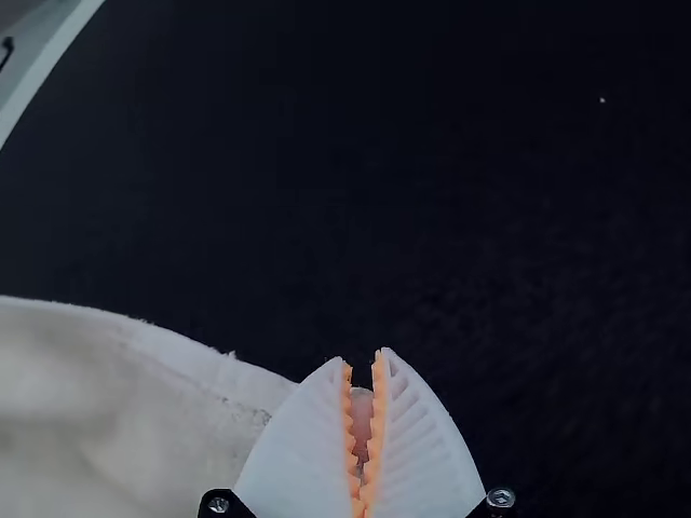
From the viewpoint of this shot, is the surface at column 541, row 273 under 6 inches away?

Nope

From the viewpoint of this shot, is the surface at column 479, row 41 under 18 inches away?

Yep

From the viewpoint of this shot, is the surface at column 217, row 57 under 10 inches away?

Nope

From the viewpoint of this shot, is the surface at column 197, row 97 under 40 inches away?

Yep

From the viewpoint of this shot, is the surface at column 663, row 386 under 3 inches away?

Nope

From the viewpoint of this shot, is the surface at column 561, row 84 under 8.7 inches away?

Nope

